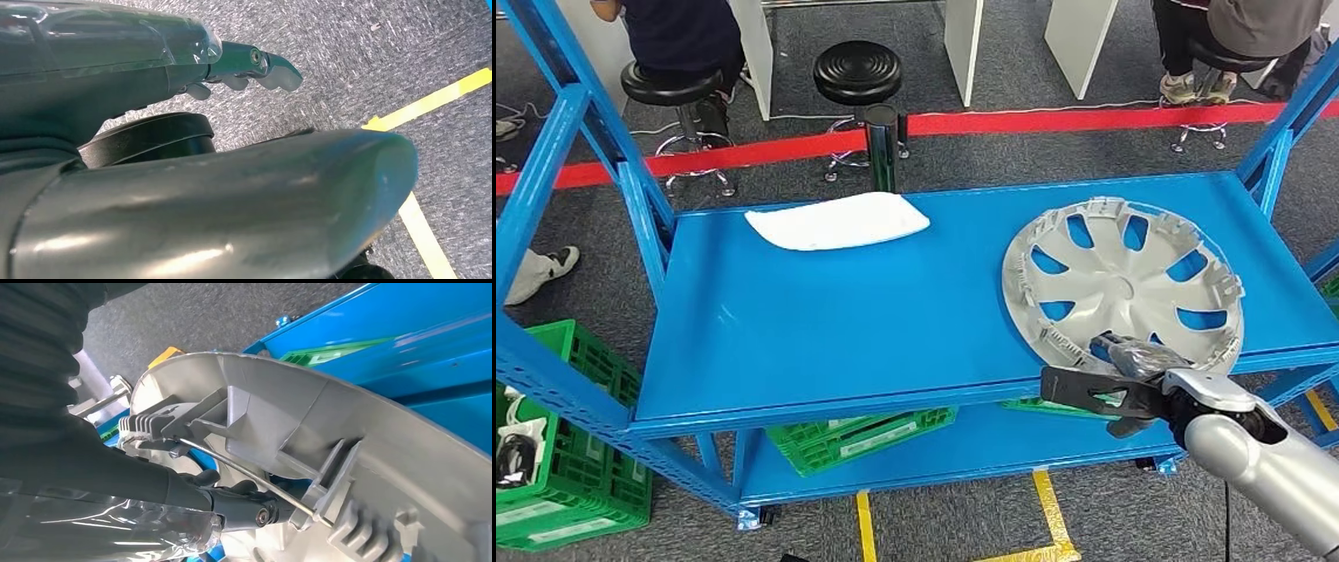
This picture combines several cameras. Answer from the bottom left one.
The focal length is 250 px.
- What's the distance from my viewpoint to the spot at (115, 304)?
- 1317 millimetres
